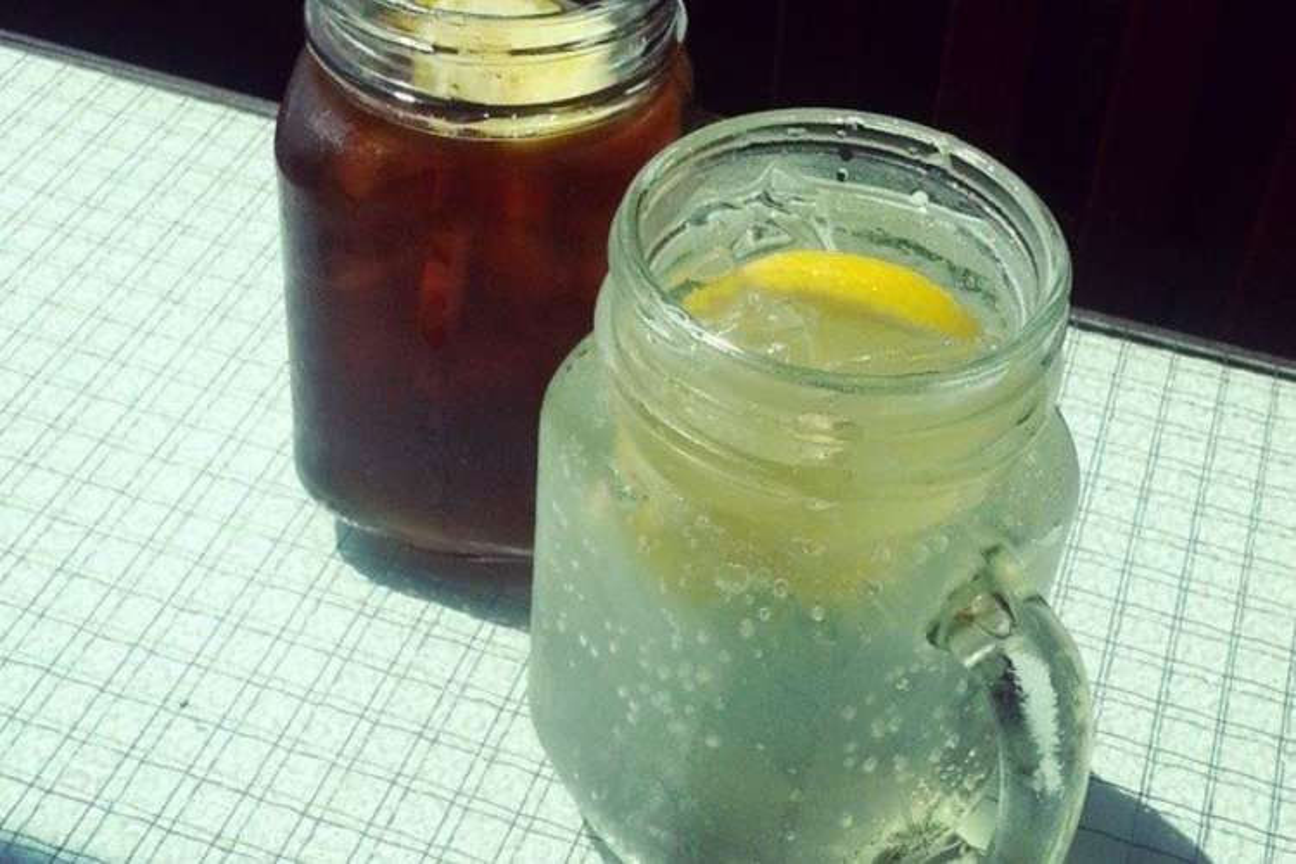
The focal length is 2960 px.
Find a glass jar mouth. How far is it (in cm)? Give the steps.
Position in the image: (873, 140)
Edge pixels: (621, 213), (1070, 261)
Apparent size = sqrt((1070 - 621)^2 + (261 - 213)^2) = 452 px
Actual size ≈ 7.0 cm
Distance from the camera = focal length * actual size / apparent size = 2960 * 7.0 / 452 = 45.8 cm
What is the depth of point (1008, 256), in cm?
46.7
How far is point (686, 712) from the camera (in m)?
0.45
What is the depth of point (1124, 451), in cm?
57.5
